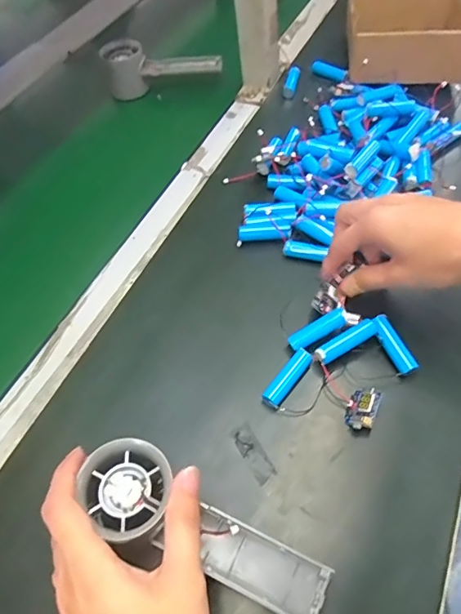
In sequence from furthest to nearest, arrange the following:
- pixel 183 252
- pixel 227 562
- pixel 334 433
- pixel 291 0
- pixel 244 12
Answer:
pixel 291 0
pixel 244 12
pixel 183 252
pixel 334 433
pixel 227 562

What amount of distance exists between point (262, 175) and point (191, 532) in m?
0.364

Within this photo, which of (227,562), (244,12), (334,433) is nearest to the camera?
(227,562)

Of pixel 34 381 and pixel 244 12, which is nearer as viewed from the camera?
pixel 34 381

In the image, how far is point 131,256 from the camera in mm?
452

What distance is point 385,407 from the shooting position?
345 millimetres

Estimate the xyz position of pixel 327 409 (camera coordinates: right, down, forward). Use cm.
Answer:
(7.4, 7.8, 34.6)

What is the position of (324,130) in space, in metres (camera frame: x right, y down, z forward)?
(0.107, -0.201, 0.516)

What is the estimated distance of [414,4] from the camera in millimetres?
577

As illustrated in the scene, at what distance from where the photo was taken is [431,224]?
0.305 meters

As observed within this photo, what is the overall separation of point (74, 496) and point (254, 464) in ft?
0.417

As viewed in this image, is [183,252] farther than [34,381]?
Yes

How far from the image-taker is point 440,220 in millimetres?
303

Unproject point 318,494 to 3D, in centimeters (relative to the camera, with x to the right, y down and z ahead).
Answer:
(6.1, 12.9, 31.3)

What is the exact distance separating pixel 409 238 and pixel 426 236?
0.034 feet

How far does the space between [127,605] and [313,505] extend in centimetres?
13.7

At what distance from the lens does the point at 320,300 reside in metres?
0.380

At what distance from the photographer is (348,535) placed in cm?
29.8

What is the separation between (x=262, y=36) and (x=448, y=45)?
20.6 cm

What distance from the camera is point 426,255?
1.020 ft

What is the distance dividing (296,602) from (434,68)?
0.549 meters

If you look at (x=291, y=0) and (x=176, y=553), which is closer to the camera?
(x=176, y=553)

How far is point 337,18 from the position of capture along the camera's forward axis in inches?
26.26
